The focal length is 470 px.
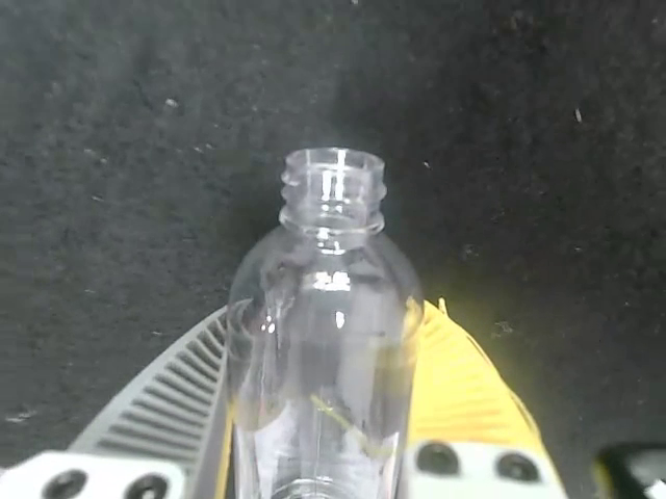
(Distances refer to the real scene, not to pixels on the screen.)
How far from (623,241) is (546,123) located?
1.85 inches

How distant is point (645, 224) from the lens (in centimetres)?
13.3

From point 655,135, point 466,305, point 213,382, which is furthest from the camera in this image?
point 466,305

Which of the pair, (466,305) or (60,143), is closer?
(60,143)

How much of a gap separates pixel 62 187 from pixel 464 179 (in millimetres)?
99

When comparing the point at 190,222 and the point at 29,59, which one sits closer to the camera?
the point at 29,59

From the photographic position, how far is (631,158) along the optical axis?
0.123m

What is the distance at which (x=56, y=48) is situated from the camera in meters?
0.099

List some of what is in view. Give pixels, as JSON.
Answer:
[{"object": "open-necked bottle", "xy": [317, 353]}]

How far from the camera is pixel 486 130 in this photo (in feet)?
0.380

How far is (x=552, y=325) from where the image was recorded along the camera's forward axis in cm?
15.0

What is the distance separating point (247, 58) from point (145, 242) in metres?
0.054

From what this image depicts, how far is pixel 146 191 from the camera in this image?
0.117m

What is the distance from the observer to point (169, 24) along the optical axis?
0.323 feet

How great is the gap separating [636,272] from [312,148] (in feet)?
0.345

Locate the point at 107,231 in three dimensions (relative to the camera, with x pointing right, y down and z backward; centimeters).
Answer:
(-5.4, -0.3, -12.1)

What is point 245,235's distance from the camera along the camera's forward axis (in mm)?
125

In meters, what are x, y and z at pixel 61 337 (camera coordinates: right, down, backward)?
(-0.075, 0.027, -0.137)
